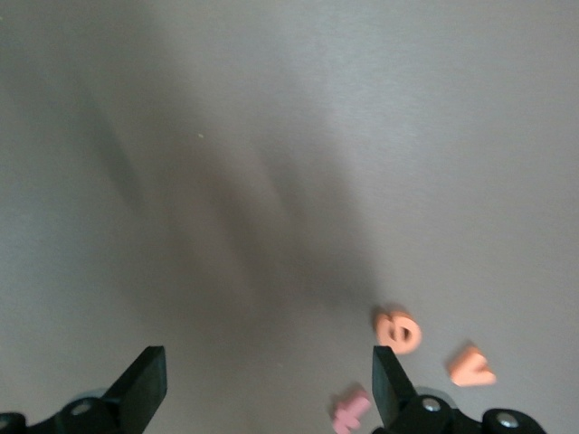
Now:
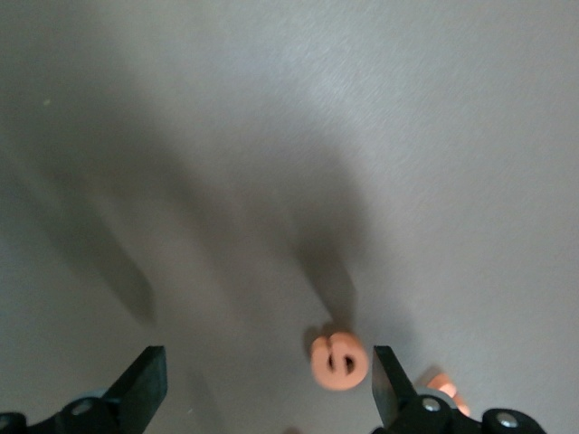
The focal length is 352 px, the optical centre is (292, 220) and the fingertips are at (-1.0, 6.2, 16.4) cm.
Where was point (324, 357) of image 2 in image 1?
[386, 327]
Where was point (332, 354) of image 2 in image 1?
[392, 326]
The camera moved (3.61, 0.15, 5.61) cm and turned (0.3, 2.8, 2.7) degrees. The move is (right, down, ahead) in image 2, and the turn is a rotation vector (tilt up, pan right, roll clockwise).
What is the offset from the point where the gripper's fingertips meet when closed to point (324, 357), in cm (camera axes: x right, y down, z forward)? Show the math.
Same point in image 1: (386, 327)
Lens distortion: small
With the camera's turn undone = (386, 327) rotated by (-0.3, -2.8, -2.7) degrees = (373, 324)
Disparity in x = 373 - 324 = 49 px
Pixels from centre = 373 - 292 = 81 px
Depth = (focal length * move right - pixels from centre * move ahead) / disparity = (352 * 3.61 - 81 * 5.61) / 49 = (1270.72 - 454.41) / 49 = 816.31 / 49 = 16.7 cm
Right of the camera = (x - centre x) * depth / focal length = (324 - 292) * 16.7 / 352 = 1.5 cm
Down from the camera = (y - centre y) * depth / focal length = (357 - 220) * 16.7 / 352 = 6.5 cm
From the fingertips = (right, down, depth) - fingertips = (1.5, 6.5, 16.7) - (-1.0, 6.2, 16.4) = (2.5, 0.3, 0.3) cm
Between the fingers? maybe
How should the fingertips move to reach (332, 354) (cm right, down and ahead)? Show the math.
Same point in image 1: (392, 326)
Lens distortion: small
With the camera's turn undone = (392, 326) rotated by (-0.3, -2.8, -2.7) degrees = (379, 322)
Disparity in x = 379 - 332 = 47 px
Pixels from centre = 379 - 292 = 87 px
Depth = (focal length * move right - pixels from centre * move ahead) / disparity = (352 * 3.61 - 87 * 5.61) / 47 = (1270.72 - 488.07) / 47 = 782.65 / 47 = 16.7 cm
Right of the camera = (x - centre x) * depth / focal length = (332 - 292) * 16.7 / 352 = 1.9 cm
Down from the camera = (y - centre y) * depth / focal length = (354 - 220) * 16.7 / 352 = 6.4 cm
From the fingertips = (right, down, depth) - fingertips = (1.9, 6.4, 16.7) - (-1.0, 6.2, 16.4) = (2.9, 0.2, 0.3) cm
Between the fingers? maybe
